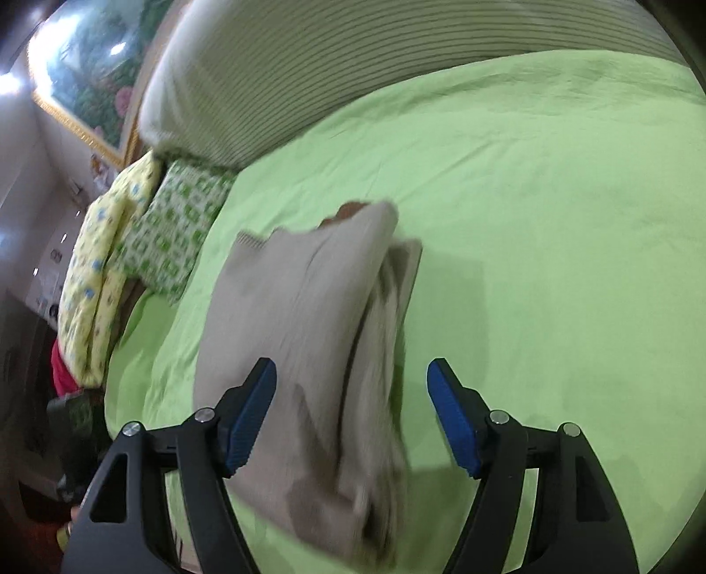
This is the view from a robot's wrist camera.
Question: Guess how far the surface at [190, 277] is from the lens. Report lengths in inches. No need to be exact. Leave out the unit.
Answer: 20

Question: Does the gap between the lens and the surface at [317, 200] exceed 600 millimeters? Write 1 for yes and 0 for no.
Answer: 0

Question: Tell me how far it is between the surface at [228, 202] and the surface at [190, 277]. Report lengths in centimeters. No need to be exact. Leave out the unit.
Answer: 18

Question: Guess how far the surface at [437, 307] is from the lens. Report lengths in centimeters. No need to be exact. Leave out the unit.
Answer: 17

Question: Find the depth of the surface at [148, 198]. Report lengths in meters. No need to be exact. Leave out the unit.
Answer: 0.50

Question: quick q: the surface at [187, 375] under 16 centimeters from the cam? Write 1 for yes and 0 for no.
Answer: 0

